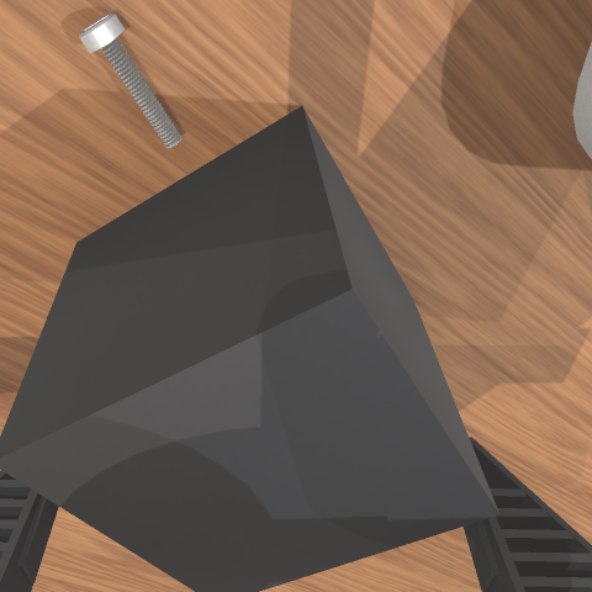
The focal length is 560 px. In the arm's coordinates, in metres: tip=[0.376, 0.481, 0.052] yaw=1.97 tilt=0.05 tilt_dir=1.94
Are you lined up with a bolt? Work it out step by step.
Bolt: pixel (130, 74)
Where the gripper would land: (255, 336)
Error right in the picture: about -0.023 m
Error up in the picture: about 0.071 m
Picture right, in the arm's axes = (cos(yaw), sin(yaw)) = (cos(1.97), sin(1.97)) = (-0.389, 0.921)
Picture up, in the arm's axes = (-sin(yaw), cos(yaw)) = (-0.921, -0.389)
Move = error right * picture right + error up * picture up = -0.023 * (-0.389, 0.921) + 0.071 * (-0.921, -0.389) = (-0.056, -0.049) m
New position = tip + move = (0.376, 0.481) + (-0.056, -0.049) = (0.320, 0.432) m
Length of the move = sqrt((-0.056)^2 + (-0.049)^2) = 0.074 m
Lined up (within 0.02 m)? 0.074 >= 0.02, so no
